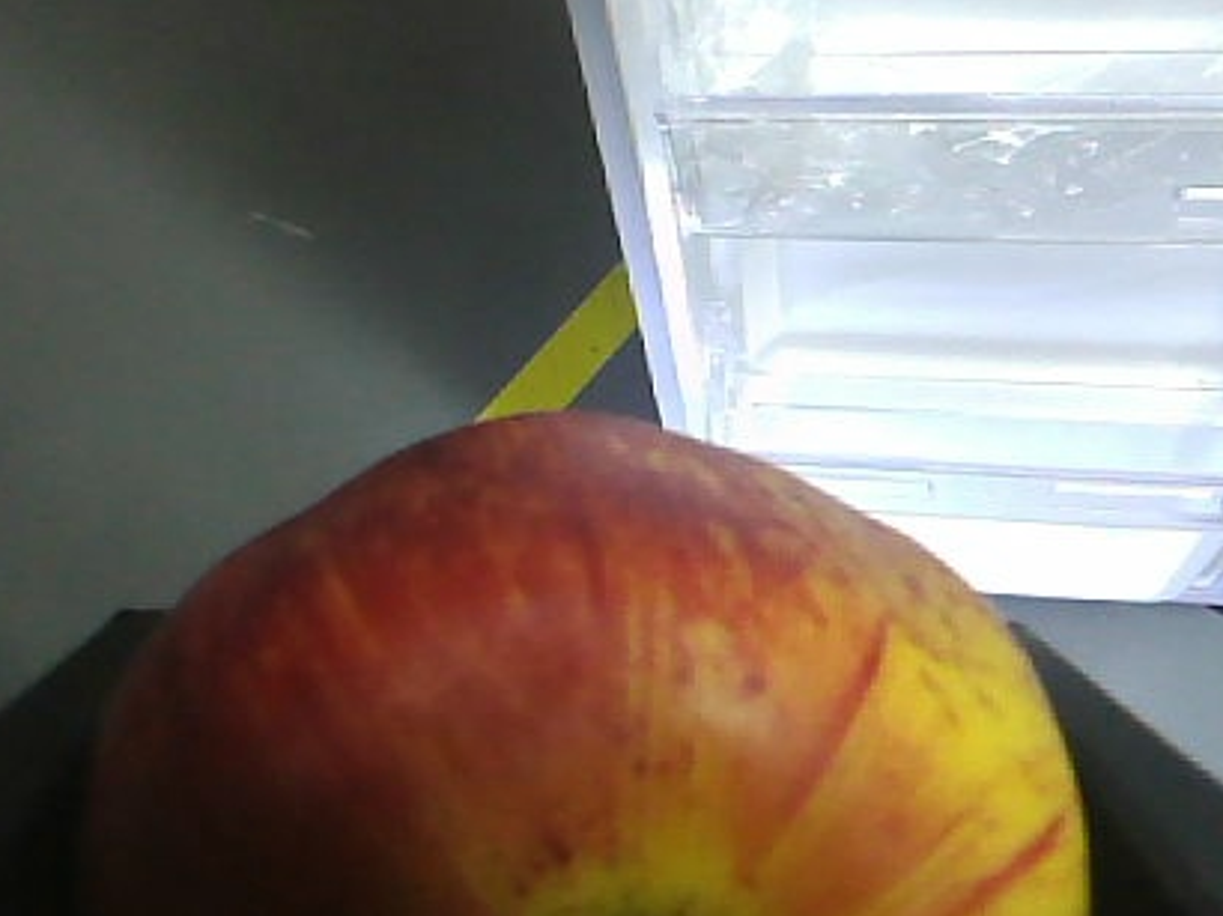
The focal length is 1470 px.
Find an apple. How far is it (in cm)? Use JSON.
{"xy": [577, 777], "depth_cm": 8.6}
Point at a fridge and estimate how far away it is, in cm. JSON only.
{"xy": [1054, 52], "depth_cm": 52.6}
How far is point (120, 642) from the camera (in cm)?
11.1
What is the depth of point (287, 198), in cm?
141.6
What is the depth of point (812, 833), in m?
0.088
